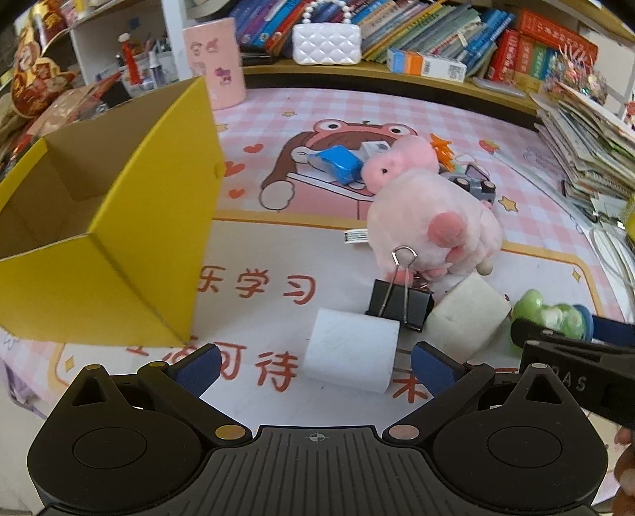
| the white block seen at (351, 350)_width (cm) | 4.9 |
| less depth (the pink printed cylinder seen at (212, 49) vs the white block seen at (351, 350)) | white block |
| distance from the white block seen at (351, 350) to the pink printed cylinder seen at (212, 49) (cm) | 46.5 |
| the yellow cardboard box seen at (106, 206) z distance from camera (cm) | 10.5 |
